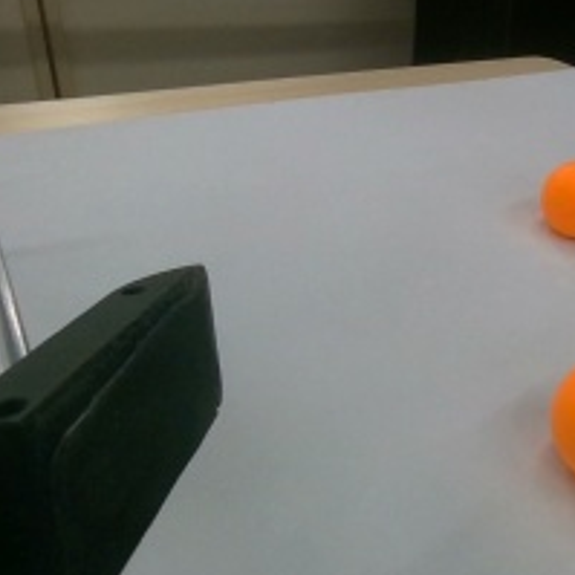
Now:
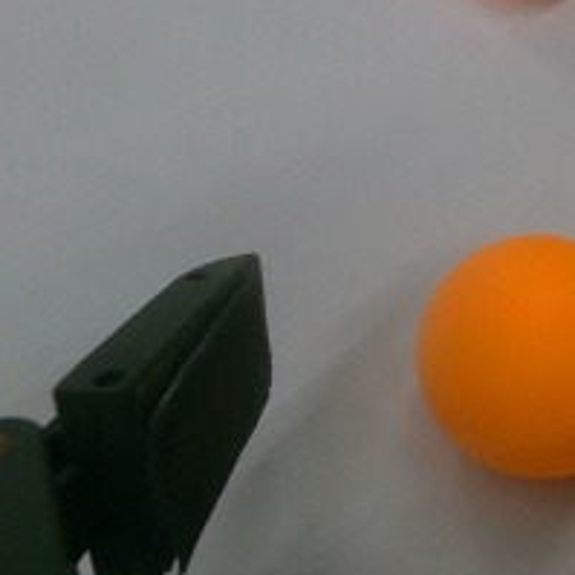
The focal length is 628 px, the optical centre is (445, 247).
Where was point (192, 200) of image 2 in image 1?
[396, 340]
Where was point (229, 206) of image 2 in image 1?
[418, 345]
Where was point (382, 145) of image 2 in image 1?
[504, 321]
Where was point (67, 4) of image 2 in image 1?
[307, 227]
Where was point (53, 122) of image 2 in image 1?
[310, 291]
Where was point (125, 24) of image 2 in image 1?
[342, 241]
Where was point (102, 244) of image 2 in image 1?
[349, 358]
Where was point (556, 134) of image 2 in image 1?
out of view
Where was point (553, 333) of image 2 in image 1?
out of view
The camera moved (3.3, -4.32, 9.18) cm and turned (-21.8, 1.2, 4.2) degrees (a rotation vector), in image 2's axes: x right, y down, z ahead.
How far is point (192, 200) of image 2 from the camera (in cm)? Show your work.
Match in image 1: (396, 340)
Lens distortion: small
With the camera's turn undone = (396, 340) rotated by (21.8, -1.2, -4.2) degrees = (380, 102)
Disparity in x = 380 - 192 = 188 px
Pixels from centre = 380 - 445 = -65 px
Depth = (focal length * move right - pixels from centre * move ahead) / disparity = (628 * 3.3 - (-65) * 9.18) / 188 = (2072.4 - (-596.7)) / 188 = 2669.1 / 188 = 14.2 cm
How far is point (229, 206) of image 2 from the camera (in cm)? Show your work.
Match in image 1: (418, 345)
Lens distortion: small
With the camera's turn undone = (418, 345) rotated by (21.8, -1.2, -4.2) degrees = (403, 105)
Disparity in x = 403 - 229 = 174 px
Pixels from centre = 403 - 445 = -42 px
Depth = (focal length * move right - pixels from centre * move ahead) / disparity = (628 * 3.3 - (-42) * 9.18) / 174 = (2072.4 - (-385.56)) / 174 = 2457.96 / 174 = 14.1 cm
